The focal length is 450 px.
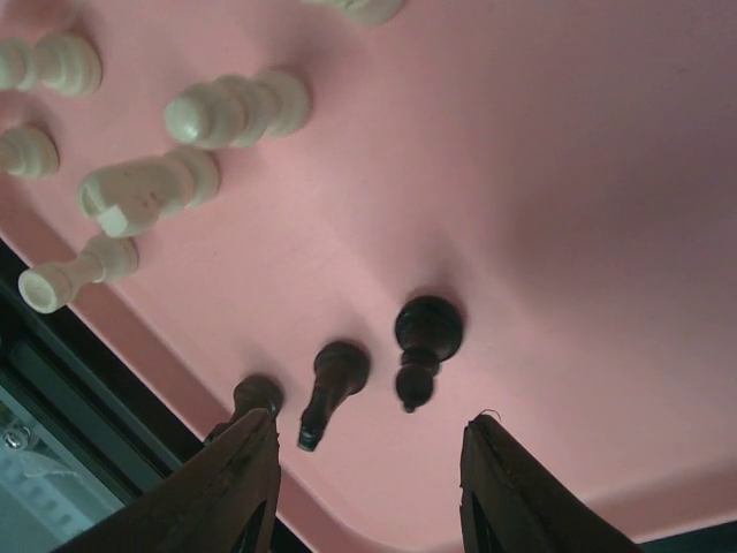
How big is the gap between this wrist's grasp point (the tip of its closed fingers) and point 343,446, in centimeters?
6.9

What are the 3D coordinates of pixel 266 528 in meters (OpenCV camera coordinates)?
(-0.019, 0.048, 0.084)

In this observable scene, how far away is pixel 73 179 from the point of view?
0.144 m

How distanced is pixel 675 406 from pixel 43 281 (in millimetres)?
176

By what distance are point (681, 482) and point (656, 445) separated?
0.47 inches

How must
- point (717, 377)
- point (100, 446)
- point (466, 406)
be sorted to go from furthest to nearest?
point (100, 446) > point (466, 406) > point (717, 377)

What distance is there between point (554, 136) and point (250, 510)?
99 millimetres

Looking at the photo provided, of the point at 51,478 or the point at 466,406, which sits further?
the point at 51,478

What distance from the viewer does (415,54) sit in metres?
0.103

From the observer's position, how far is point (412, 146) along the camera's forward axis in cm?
11.1

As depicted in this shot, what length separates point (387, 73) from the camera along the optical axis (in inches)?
4.17

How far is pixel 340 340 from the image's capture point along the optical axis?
14.0cm

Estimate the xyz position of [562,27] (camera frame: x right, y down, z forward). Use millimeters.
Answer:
(40, -52, 93)

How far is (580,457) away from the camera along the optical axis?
0.438 feet

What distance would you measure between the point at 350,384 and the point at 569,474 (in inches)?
2.87

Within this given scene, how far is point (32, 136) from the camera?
0.447 ft

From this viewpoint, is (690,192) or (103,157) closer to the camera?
(690,192)

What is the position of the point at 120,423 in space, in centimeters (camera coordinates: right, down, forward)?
(-11.1, 6.6, 19.9)

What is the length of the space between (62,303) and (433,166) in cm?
11.1

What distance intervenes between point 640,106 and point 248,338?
0.413 ft

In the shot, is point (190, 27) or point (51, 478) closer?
point (190, 27)

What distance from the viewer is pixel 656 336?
11.3cm

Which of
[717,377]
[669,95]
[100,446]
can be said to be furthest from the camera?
[100,446]

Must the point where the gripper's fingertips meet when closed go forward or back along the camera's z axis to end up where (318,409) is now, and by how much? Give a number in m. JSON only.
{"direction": "forward", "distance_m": 0.024}

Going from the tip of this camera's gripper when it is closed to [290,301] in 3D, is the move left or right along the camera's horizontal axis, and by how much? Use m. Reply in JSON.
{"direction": "left", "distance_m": 0.025}

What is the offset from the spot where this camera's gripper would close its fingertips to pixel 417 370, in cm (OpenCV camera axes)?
(1.0, -1.2, 1.0)

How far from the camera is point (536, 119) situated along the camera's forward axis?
101 mm
